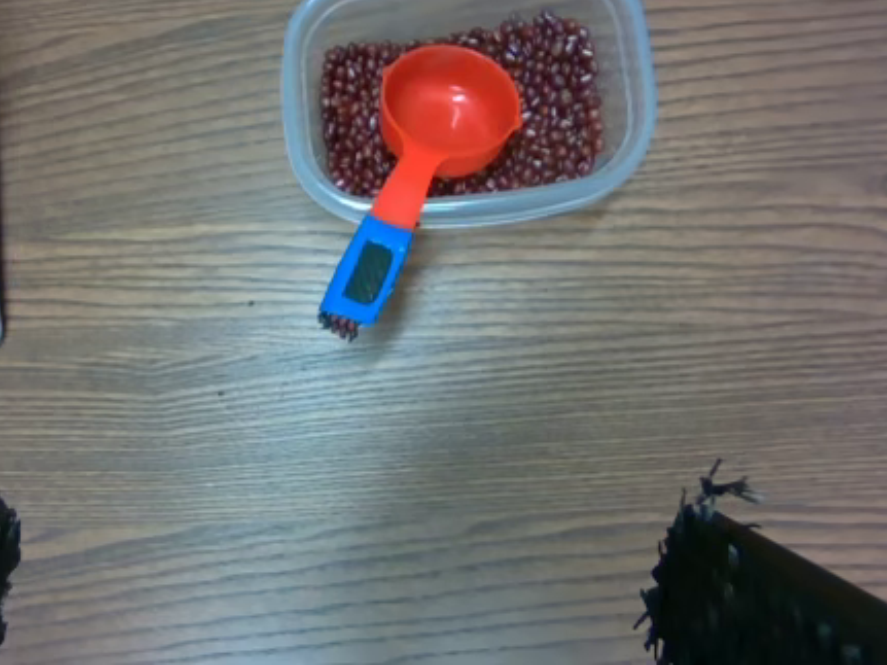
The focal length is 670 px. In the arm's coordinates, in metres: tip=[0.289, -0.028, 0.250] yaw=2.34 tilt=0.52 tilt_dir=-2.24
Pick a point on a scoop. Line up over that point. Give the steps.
Scoop: at (447, 110)
Going straight down, the gripper lands at: (383, 398)
Offset right in the picture: about 0.033 m
Offset up in the picture: about 0.145 m
Picture right, in the arm's axes = (cos(yaw), sin(yaw)) = (cos(2.34), sin(2.34)) = (-0.696, 0.718)
Picture up, in the arm's axes = (-sin(yaw), cos(yaw)) = (-0.718, -0.696)
Move = offset right * picture right + offset up * picture up = 0.033 * (-0.696, 0.718) + 0.145 * (-0.718, -0.696) = (-0.127, -0.077) m
Target = tip + move = (0.289, -0.028) + (-0.127, -0.077) = (0.162, -0.105) m
Distance to move = sqrt((-0.127)^2 + (-0.077)^2) = 0.149 m
Already lined up (within 0.02 m)? 0.149 >= 0.02, so no
